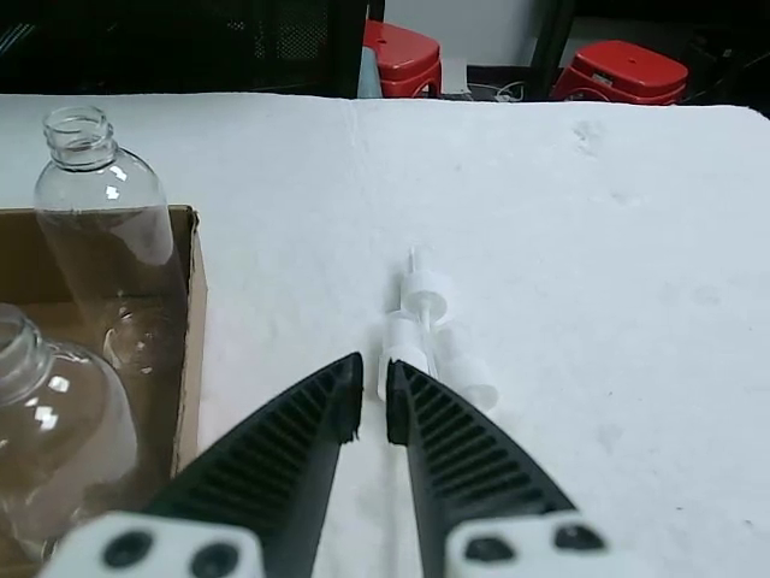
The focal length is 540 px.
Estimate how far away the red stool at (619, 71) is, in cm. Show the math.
Actual size ≈ 34.5 cm
Edge pixels: (565, 69), (686, 75)
Size in pixels = √((686 − 565)² + (75 − 69)²) = 121 px
Distance from the camera = focal length × actual size ÷ size in pixels = 540 × 34.5 ÷ 121 = 154.0 cm
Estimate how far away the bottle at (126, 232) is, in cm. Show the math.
Actual size ≈ 4.4 cm
Edge pixels: (59, 264), (168, 214)
Size in pixels = √((168 − 59)² + (264 − 214)²) = 120 px
Distance from the camera = focal length × actual size ÷ size in pixels = 540 × 4.4 ÷ 120 = 19.8 cm
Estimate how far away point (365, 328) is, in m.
0.280
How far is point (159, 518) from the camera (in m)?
0.078
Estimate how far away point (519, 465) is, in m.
0.097
